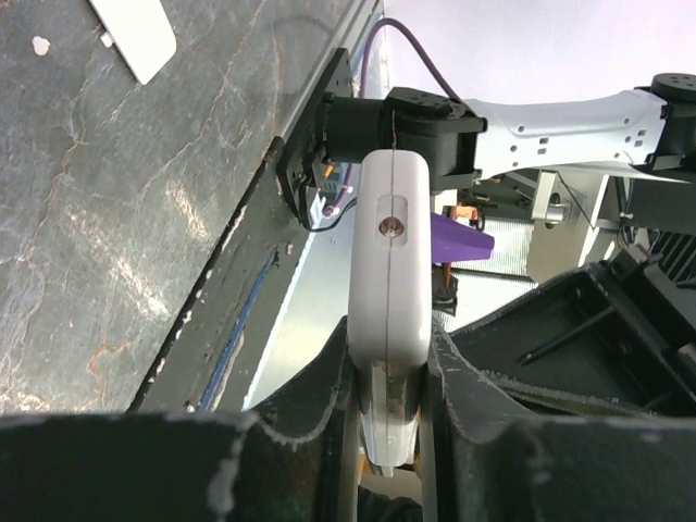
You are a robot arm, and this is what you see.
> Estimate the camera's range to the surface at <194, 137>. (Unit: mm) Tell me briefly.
Looking through the camera, the surface at <194, 137> is about 280 millimetres away.
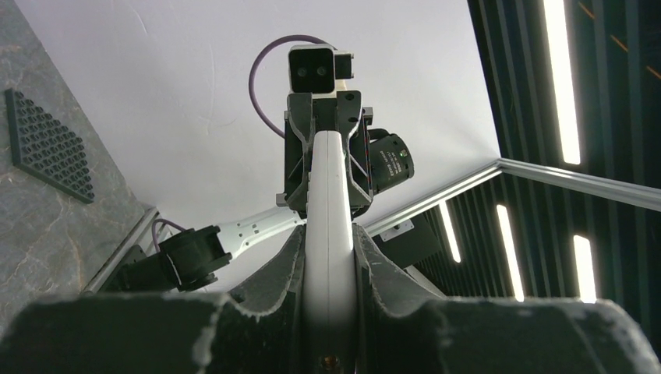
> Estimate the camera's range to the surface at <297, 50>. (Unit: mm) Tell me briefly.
Looking through the camera, the surface at <297, 50> is about 304 millimetres away.
